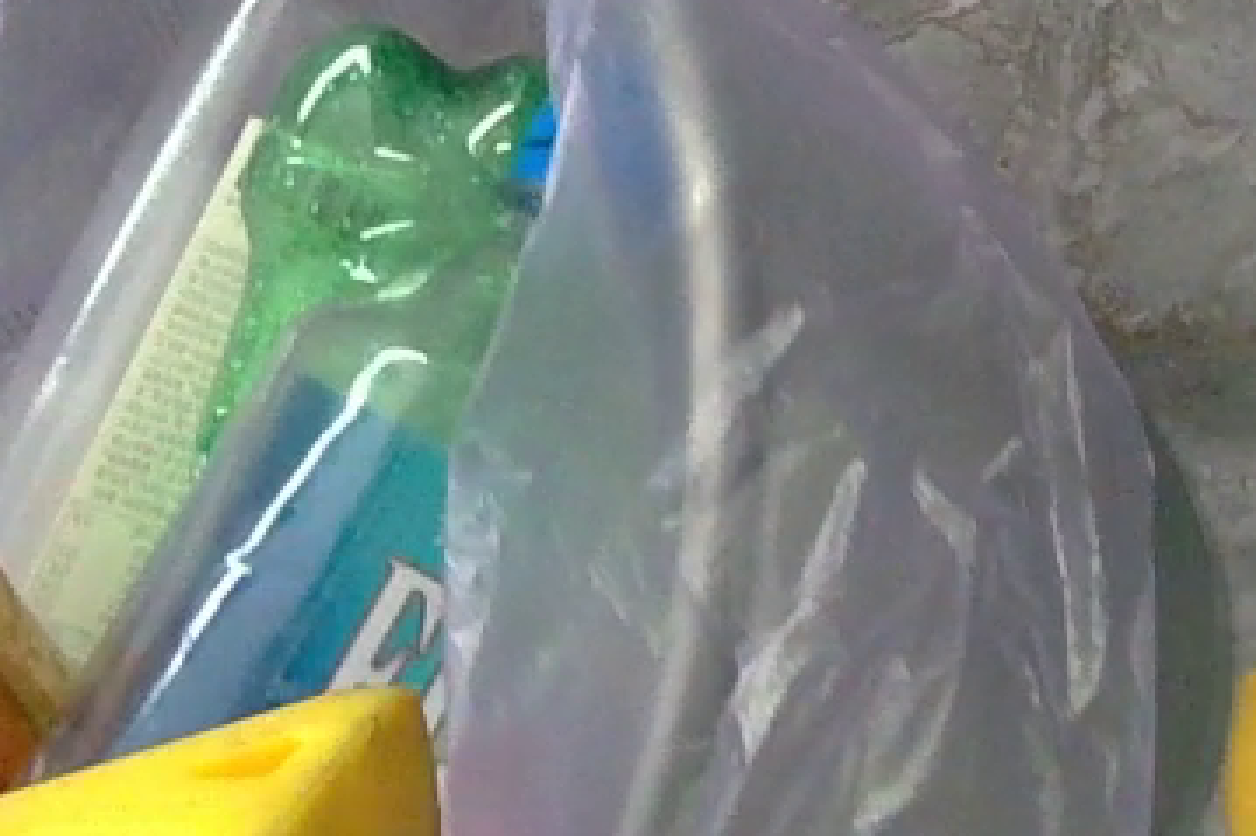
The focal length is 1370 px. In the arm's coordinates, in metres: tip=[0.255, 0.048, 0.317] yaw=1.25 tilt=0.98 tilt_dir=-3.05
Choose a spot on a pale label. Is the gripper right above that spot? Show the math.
Pale label: at (166, 386)
Spot straight below the gripper: (1108, 771)
Gap right in the image: about -0.156 m
Gap up in the image: about 0.065 m
Image right, in the arm's axes = (cos(yaw), sin(yaw)) = (cos(1.25), sin(1.25)) = (0.315, 0.949)
Image up, in the arm's axes = (-sin(yaw), cos(yaw)) = (-0.949, 0.315)
Move = gap right * image right + gap up * image up = -0.156 * (0.315, 0.949) + 0.065 * (-0.949, 0.315) = (-0.111, -0.128) m
New position = tip + move = (0.255, 0.048) + (-0.111, -0.128) = (0.144, -0.080) m
Length of the move = sqrt((-0.111)^2 + (-0.128)^2) = 0.169 m
Lined up (within 0.02 m)? 0.169 >= 0.02, so no
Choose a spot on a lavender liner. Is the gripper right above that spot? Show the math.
Lavender liner: at (746, 613)
Spot straight below the gripper: (1108, 771)
Gap right in the image: about -0.022 m
Gap up in the image: about 0.014 m
Image right, in the arm's axes = (cos(yaw), sin(yaw)) = (cos(1.25), sin(1.25)) = (0.315, 0.949)
Image up, in the arm's axes = (-sin(yaw), cos(yaw)) = (-0.949, 0.315)
Move = gap right * image right + gap up * image up = -0.022 * (0.315, 0.949) + 0.014 * (-0.949, 0.315) = (-0.020, -0.016) m
New position = tip + move = (0.255, 0.048) + (-0.020, -0.016) = (0.235, 0.032) m
Length of the move = sqrt((-0.020)^2 + (-0.016)^2) = 0.026 m
Lined up (within 0.02 m)? 0.026 >= 0.02, so no
